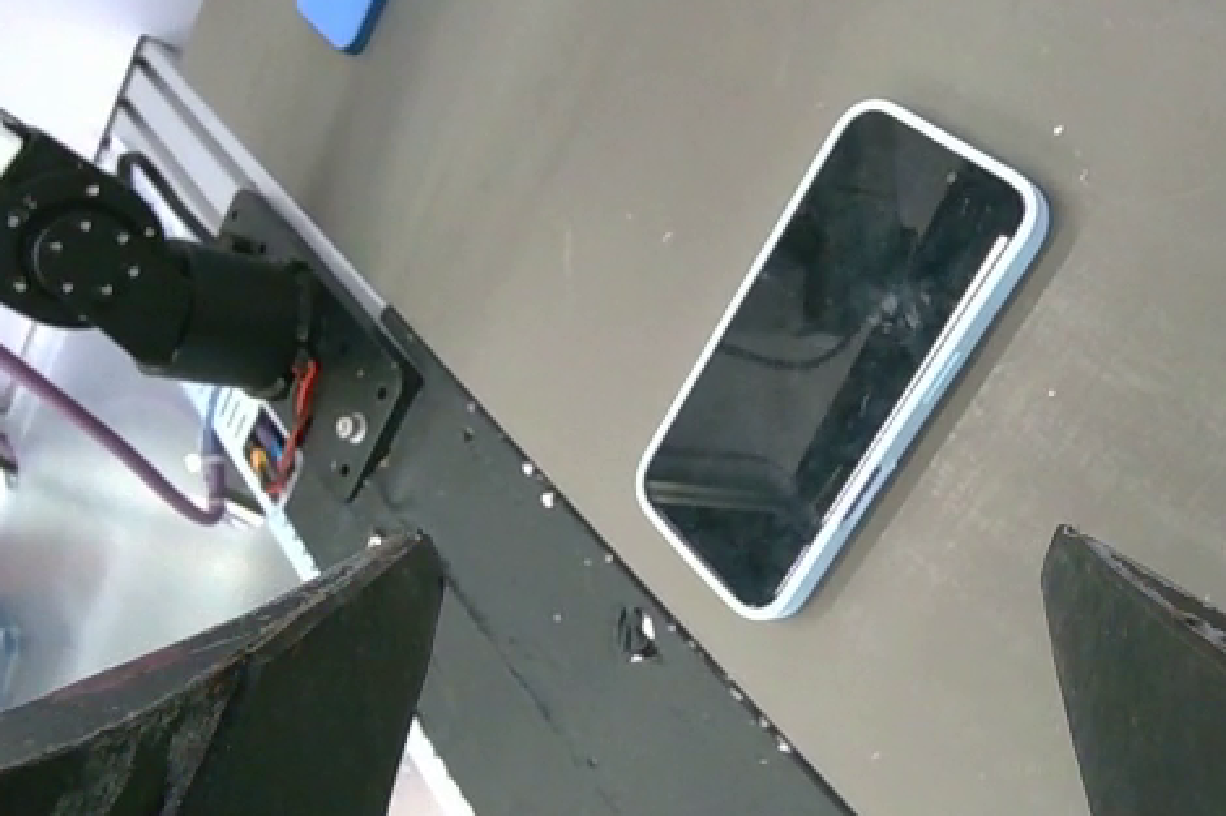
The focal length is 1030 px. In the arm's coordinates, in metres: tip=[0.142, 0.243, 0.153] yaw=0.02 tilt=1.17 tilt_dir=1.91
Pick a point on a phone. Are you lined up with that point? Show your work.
Phone: at (903, 241)
Where the gripper would land, going straight down: (1074, 584)
Offset right in the image: about -0.039 m
Offset up in the image: about 0.098 m
Image right, in the arm's axes = (cos(yaw), sin(yaw)) = (cos(0.02), sin(0.02)) = (1.000, 0.020)
Image up, in the arm's axes = (-sin(yaw), cos(yaw)) = (-0.020, 1.000)
Move = offset right * image right + offset up * image up = -0.039 * (1.000, 0.020) + 0.098 * (-0.020, 1.000) = (-0.041, 0.097) m
Goal = tip + move = (0.142, 0.243) + (-0.041, 0.097) = (0.101, 0.340) m
Length of the move = sqrt((-0.041)^2 + 0.097^2) = 0.105 m
Lined up (within 0.02 m)? 0.105 >= 0.02, so no
